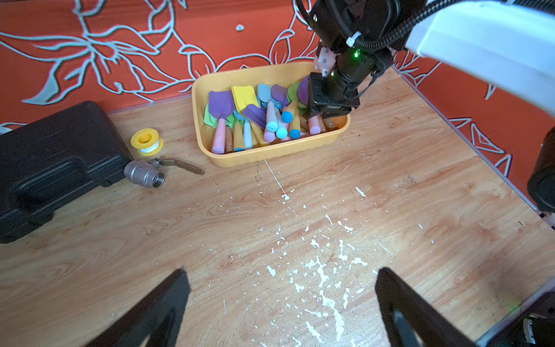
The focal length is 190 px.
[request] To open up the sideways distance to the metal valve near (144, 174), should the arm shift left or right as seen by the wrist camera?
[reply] Right.
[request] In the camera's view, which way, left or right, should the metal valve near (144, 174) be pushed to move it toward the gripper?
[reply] Right.
